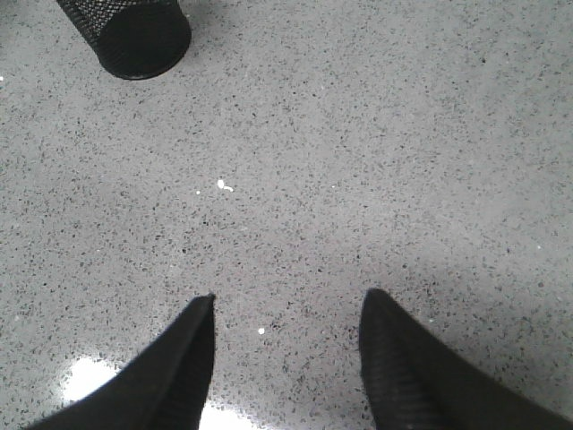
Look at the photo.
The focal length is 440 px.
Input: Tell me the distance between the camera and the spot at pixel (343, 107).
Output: 34.0 centimeters
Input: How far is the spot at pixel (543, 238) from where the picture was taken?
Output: 28.9 centimeters
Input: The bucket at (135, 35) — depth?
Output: 33.1 centimeters
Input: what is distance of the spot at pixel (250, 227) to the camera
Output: 31.2 centimeters
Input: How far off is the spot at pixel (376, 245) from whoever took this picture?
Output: 29.8 centimeters
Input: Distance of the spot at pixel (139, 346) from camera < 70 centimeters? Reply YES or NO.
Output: YES
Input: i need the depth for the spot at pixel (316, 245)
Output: 30.2 centimeters
